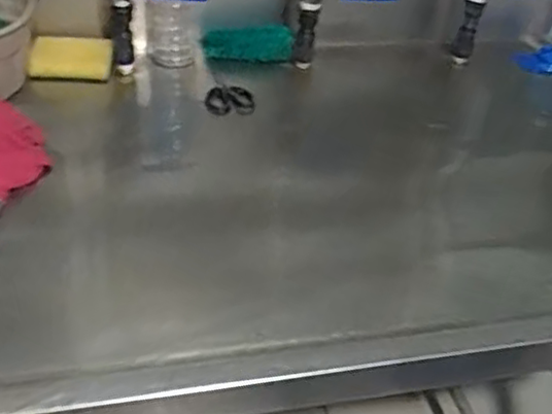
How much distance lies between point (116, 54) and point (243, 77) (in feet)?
0.568

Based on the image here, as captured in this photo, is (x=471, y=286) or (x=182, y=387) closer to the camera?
(x=182, y=387)

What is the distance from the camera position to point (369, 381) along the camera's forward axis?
0.589m

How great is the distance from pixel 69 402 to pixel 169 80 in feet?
1.739

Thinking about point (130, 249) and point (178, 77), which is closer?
point (130, 249)

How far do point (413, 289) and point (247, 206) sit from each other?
200 mm

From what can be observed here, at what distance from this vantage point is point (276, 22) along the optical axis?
942 millimetres

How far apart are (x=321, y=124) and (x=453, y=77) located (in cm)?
22.5

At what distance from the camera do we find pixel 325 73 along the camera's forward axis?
954mm

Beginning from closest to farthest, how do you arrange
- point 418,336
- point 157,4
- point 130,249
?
point 418,336 < point 130,249 < point 157,4

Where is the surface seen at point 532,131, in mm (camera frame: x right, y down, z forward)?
(368, -108, 1017)

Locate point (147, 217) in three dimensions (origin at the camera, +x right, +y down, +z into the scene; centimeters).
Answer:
(-13.3, 1.1, 72.9)

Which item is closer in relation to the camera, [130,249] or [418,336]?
[418,336]

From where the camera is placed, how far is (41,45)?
0.891 metres

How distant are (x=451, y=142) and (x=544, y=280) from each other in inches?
16.90

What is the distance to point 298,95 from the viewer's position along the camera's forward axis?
0.956m

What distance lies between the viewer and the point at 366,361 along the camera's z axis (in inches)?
22.78

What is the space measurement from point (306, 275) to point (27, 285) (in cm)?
25.5

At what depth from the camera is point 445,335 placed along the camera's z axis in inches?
24.07

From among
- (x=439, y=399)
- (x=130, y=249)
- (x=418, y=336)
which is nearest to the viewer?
(x=418, y=336)

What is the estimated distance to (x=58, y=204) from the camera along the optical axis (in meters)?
0.724

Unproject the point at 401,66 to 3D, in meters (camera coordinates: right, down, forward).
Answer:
(0.184, -0.207, 1.041)

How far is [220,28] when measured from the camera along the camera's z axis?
97.0cm
